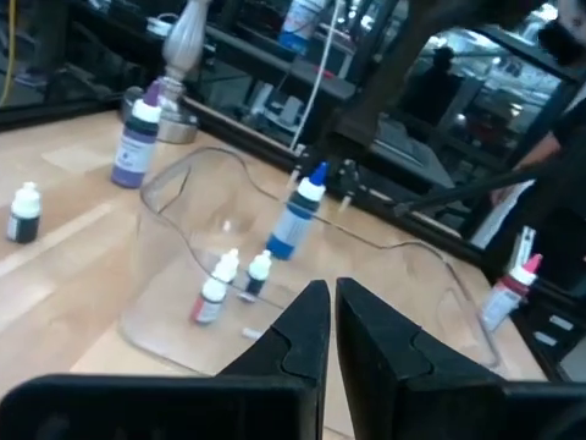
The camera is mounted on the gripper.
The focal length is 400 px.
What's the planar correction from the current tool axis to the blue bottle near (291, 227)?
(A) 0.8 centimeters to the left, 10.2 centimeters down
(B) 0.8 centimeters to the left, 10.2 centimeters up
(A) 0.8 centimeters to the left, 10.2 centimeters down
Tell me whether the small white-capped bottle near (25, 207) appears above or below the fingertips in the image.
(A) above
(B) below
(A) above
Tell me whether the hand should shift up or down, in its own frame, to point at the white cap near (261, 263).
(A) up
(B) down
(B) down
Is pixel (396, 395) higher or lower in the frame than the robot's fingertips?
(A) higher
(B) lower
(B) lower
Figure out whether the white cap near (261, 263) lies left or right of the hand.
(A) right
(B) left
(B) left
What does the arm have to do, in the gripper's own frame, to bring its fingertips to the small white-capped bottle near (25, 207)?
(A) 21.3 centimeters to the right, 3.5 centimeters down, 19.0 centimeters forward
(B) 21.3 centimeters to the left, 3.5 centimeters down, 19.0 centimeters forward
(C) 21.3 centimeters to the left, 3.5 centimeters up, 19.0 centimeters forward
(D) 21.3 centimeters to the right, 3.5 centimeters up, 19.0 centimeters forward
(B) 21.3 centimeters to the left, 3.5 centimeters down, 19.0 centimeters forward
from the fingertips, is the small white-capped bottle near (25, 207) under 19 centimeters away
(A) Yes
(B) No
(B) No
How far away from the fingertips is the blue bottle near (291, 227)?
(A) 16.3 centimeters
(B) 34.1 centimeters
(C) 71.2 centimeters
(B) 34.1 centimeters
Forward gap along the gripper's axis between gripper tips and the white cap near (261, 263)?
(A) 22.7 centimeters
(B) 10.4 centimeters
(A) 22.7 centimeters
